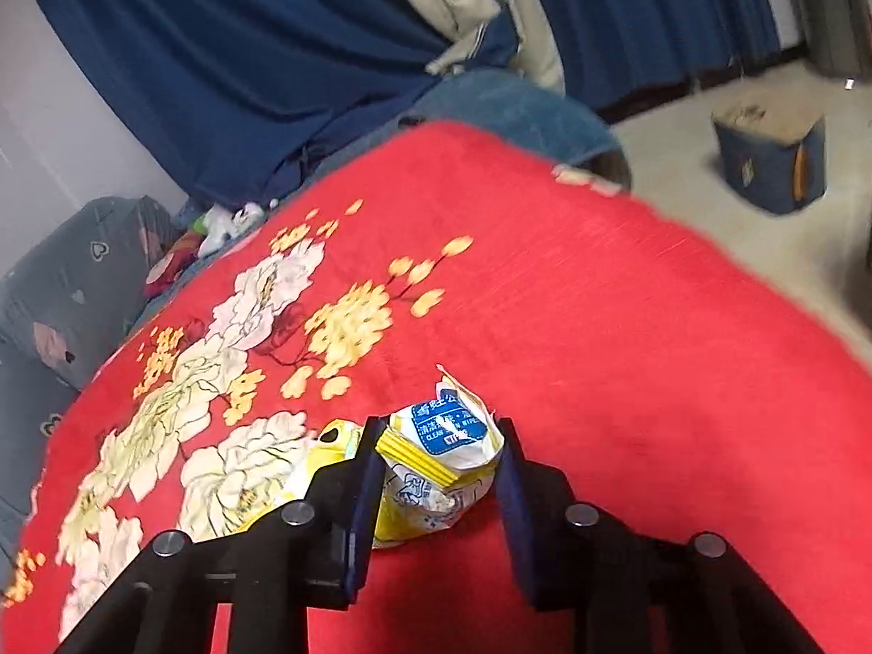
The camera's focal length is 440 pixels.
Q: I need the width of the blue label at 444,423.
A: 16 mm
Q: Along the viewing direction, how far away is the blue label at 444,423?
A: 116 mm
